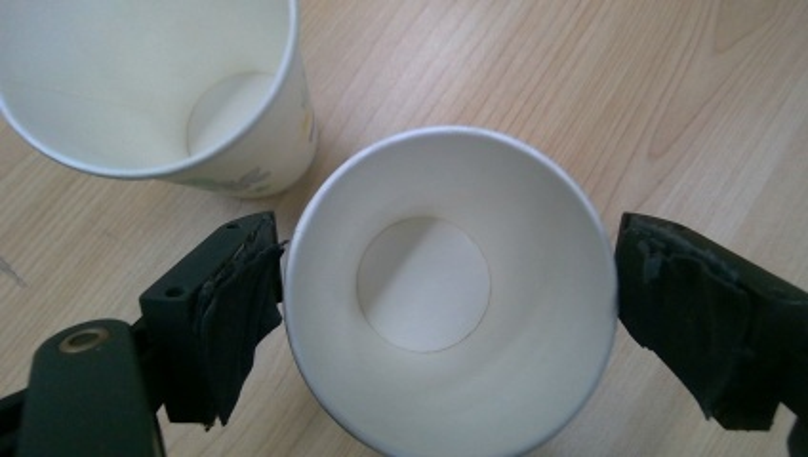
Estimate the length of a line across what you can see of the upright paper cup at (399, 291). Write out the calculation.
Actual span ≈ 7.1 cm
Edge pixels: (284, 291), (614, 291)
Apparent span = 614 - 284 = 330 px
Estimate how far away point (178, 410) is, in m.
0.070
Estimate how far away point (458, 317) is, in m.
0.148
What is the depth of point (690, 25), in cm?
18.3
